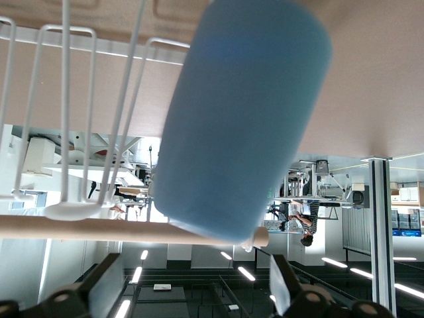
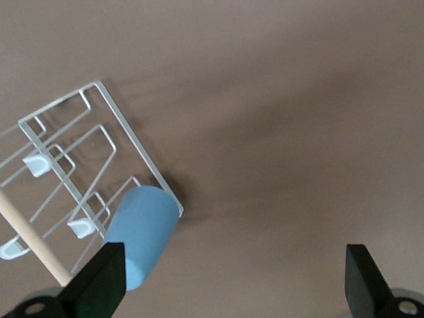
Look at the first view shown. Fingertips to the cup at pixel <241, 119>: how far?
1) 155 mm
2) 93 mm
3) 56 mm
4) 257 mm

2

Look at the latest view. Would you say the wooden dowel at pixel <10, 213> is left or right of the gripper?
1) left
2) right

1

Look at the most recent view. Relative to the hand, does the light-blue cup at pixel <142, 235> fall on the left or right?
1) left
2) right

1

